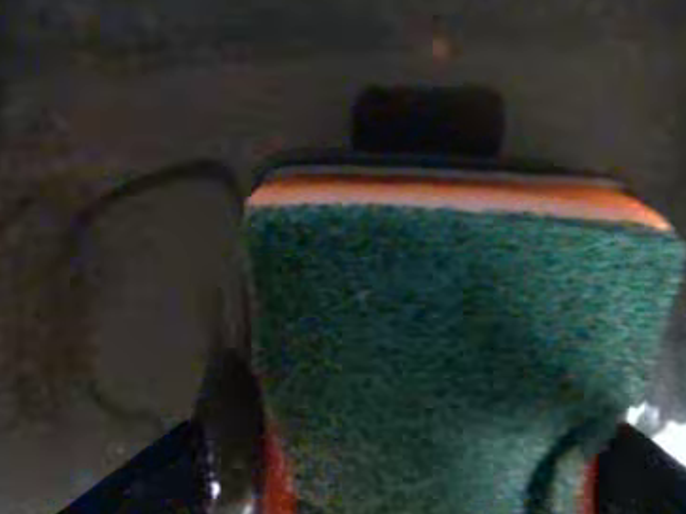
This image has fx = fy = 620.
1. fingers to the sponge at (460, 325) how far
About 2.9 cm from the sponge at (460, 325).
